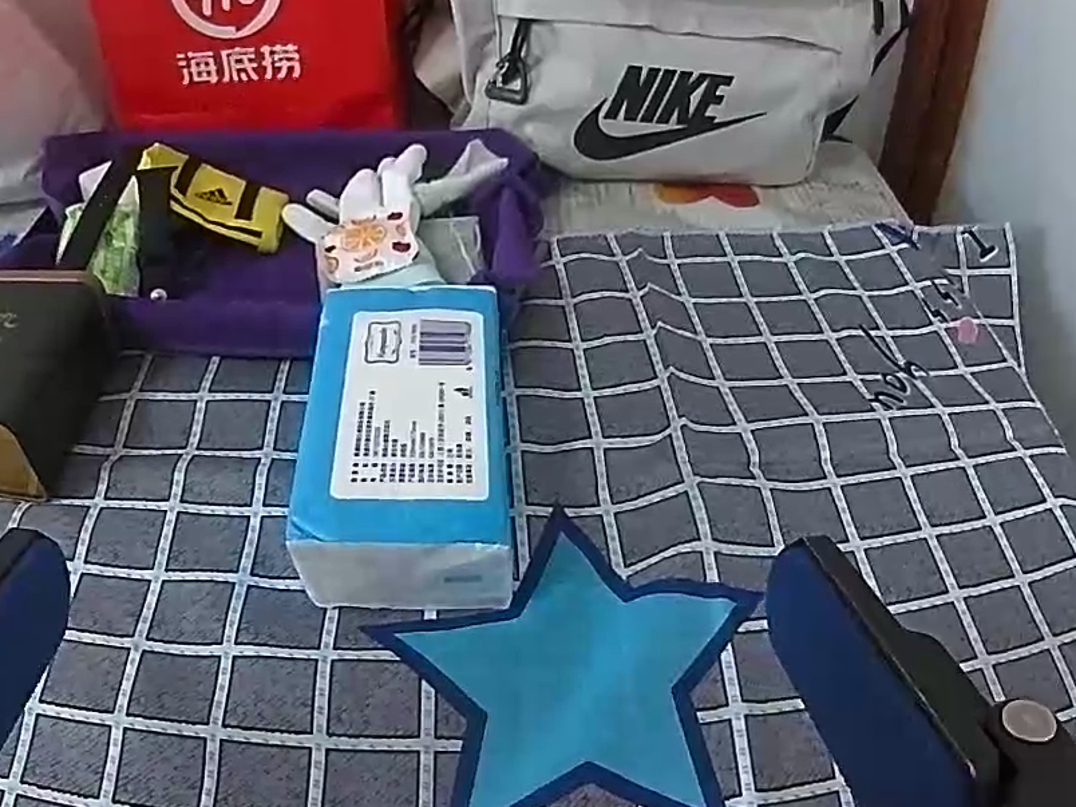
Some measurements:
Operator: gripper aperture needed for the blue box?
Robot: 0.088 m.
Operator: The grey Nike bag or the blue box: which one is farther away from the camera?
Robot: The grey Nike bag.
